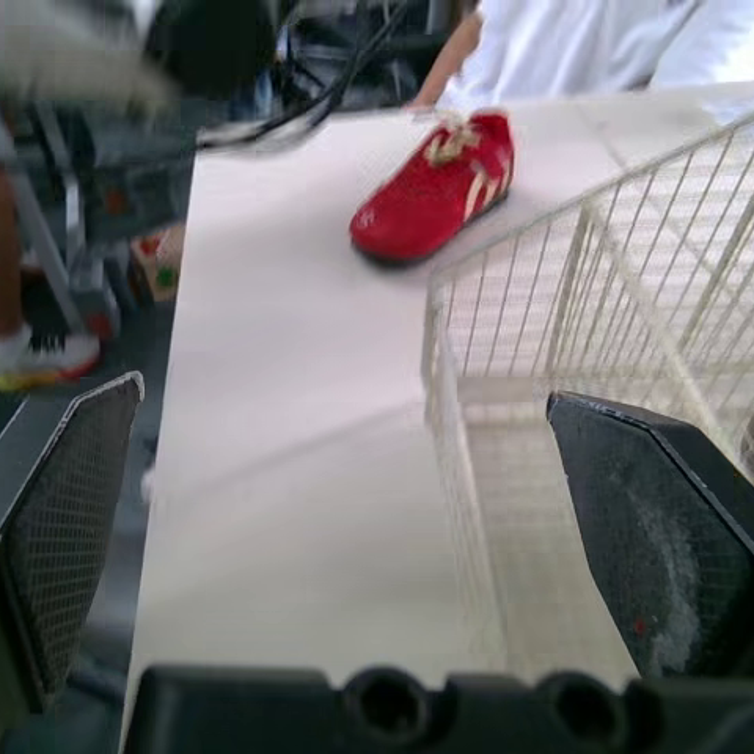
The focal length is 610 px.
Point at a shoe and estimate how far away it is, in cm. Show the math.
Position in the image: (457, 173)
Edges: (409, 160), (469, 220)
Size in the image = √((469 − 409)² + (220 − 160)²) = 85 px
Actual size ≈ 6.4 cm
Distance from the camera = focal length × actual size ÷ size in the image = 610 × 6.4 ÷ 85 = 45.9 cm
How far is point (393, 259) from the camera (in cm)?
44.7
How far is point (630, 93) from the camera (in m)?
0.62
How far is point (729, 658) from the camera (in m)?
0.06
